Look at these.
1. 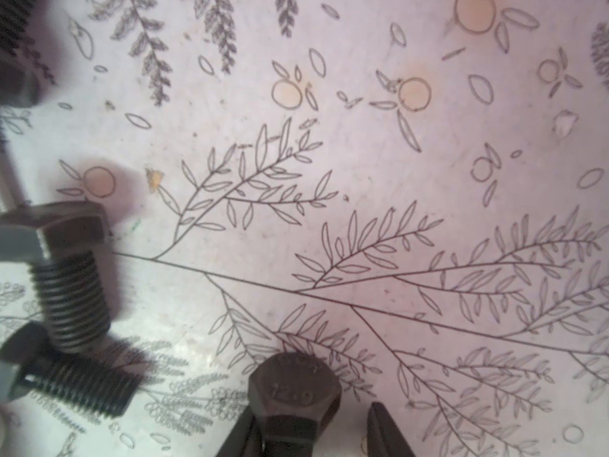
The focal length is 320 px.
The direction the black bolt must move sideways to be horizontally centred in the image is right.
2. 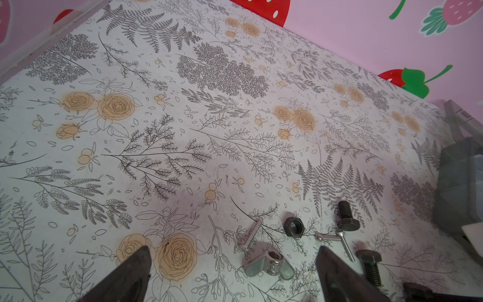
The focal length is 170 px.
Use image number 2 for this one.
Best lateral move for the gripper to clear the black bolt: left.
